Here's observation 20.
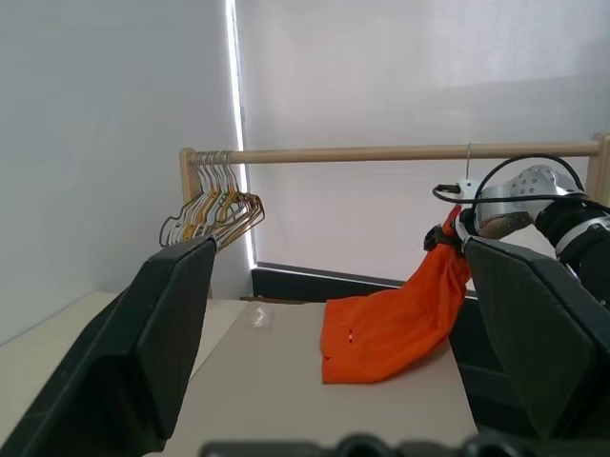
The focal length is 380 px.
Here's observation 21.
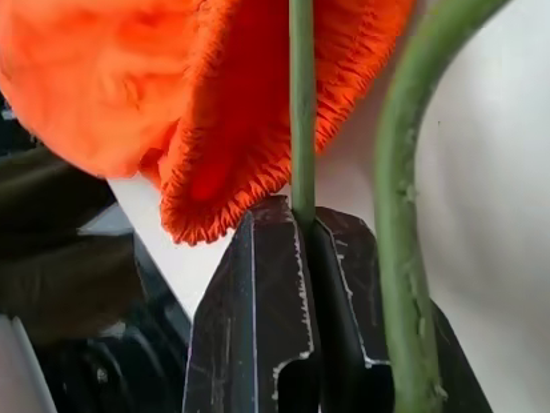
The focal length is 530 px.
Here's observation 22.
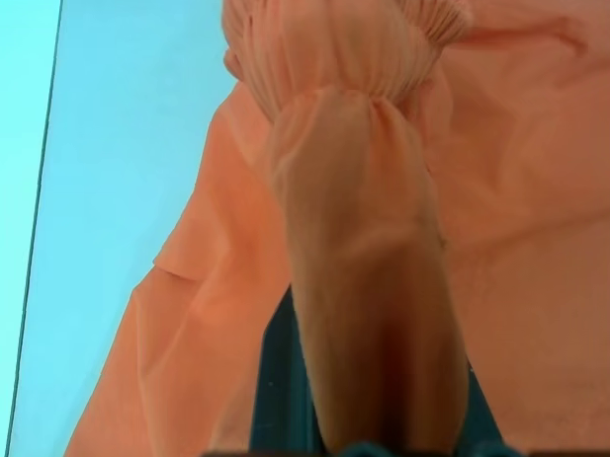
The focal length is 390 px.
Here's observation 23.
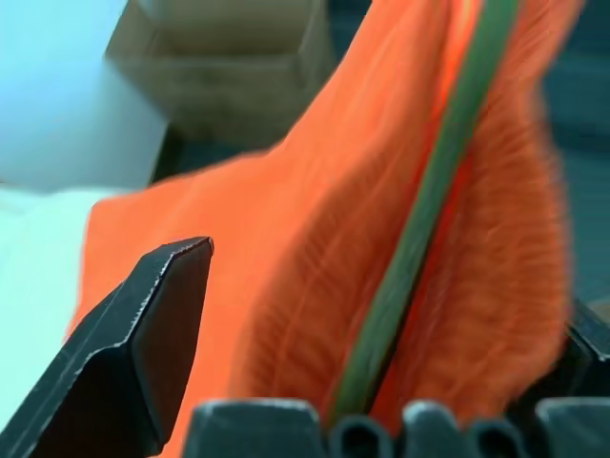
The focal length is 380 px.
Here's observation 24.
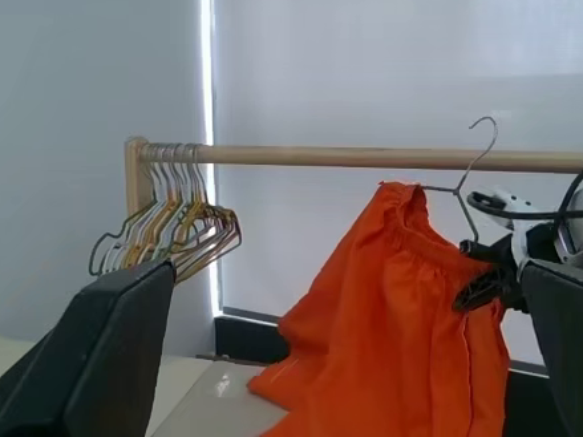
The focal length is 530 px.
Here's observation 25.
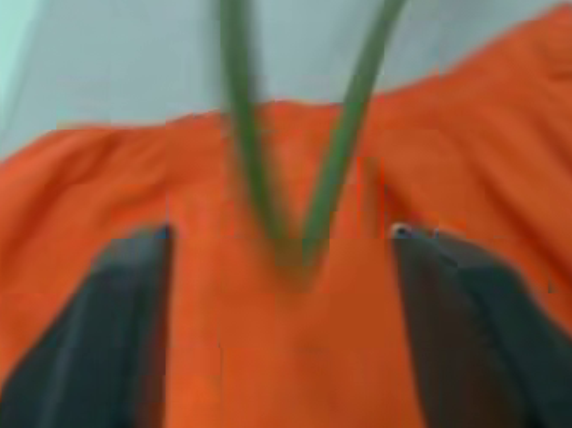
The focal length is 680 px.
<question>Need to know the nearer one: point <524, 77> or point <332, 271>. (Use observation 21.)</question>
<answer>Point <332, 271>.</answer>
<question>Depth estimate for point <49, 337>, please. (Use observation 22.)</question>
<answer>8.6 inches.</answer>
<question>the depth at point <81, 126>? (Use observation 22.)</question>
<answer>10.2 inches.</answer>
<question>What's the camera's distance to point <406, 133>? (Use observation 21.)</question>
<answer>2.2 inches.</answer>
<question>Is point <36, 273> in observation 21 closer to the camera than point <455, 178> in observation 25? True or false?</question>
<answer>False.</answer>
